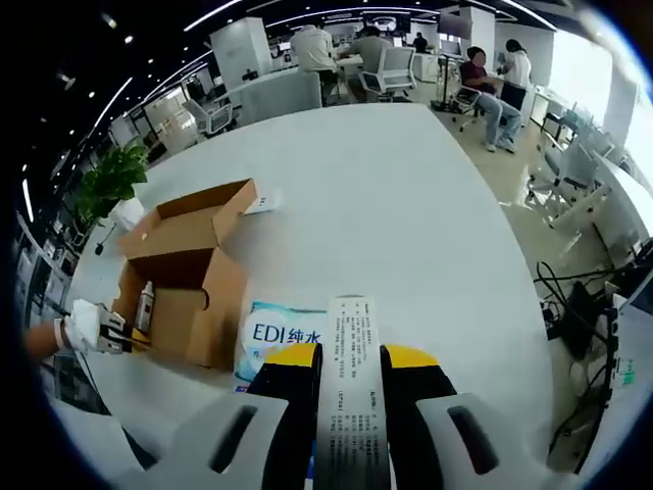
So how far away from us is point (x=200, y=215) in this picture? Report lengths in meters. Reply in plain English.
The distance from the camera to point (x=200, y=215) is 0.35 m.
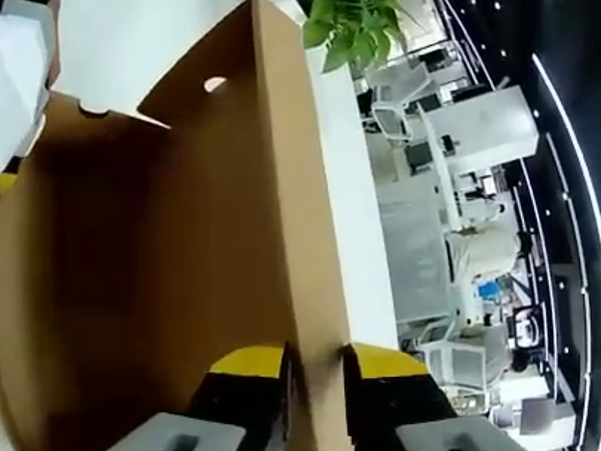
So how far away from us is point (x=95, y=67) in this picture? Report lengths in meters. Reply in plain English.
The distance from the camera to point (x=95, y=67) is 0.28 m.
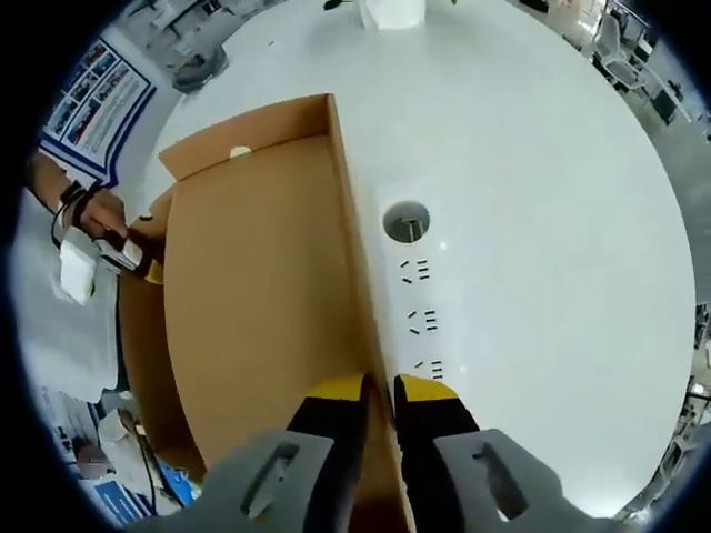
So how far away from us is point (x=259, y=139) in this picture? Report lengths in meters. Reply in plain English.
The distance from the camera to point (x=259, y=139) is 0.17 m.
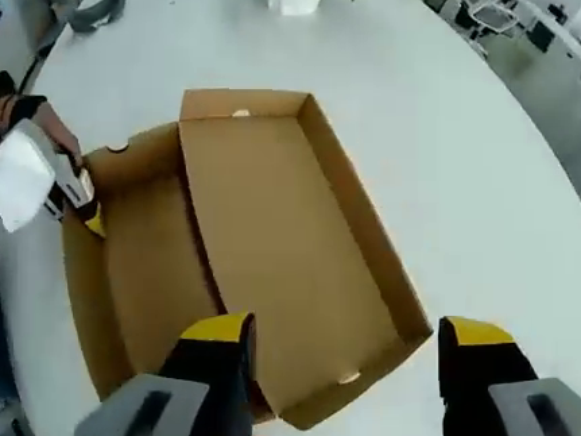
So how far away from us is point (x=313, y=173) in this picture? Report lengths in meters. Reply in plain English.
The distance from the camera to point (x=313, y=173) is 0.32 m.
